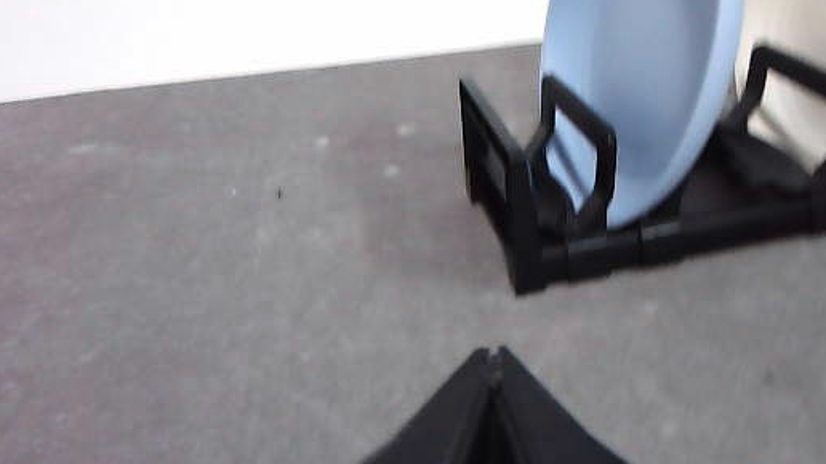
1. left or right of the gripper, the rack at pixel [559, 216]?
Right.
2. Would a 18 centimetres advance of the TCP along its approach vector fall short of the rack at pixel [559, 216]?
Yes.
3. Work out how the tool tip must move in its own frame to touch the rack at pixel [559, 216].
3.7 centimetres right, 6.5 centimetres down and 27.1 centimetres forward.
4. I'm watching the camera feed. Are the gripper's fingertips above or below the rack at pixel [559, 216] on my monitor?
Below.
